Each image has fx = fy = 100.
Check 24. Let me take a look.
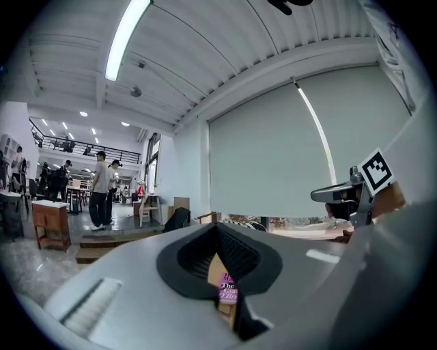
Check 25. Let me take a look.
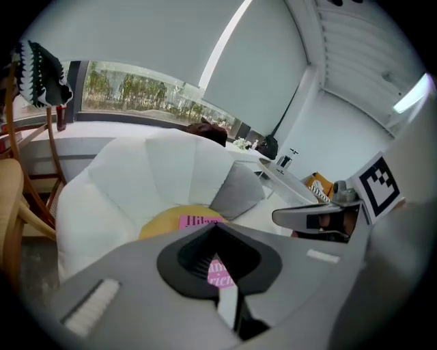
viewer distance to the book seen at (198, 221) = 0.35 m
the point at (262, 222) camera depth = 0.44 m
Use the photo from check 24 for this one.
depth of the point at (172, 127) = 2.58 m
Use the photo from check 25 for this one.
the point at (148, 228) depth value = 0.31 m
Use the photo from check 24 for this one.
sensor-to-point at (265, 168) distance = 1.25 m
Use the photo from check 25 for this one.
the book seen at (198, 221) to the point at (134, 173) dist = 0.30 m
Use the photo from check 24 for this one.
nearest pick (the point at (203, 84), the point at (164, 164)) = the point at (203, 84)
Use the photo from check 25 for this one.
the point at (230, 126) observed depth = 1.27 m
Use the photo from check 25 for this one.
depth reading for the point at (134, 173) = 0.32 m
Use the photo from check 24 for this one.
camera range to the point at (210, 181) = 1.86 m
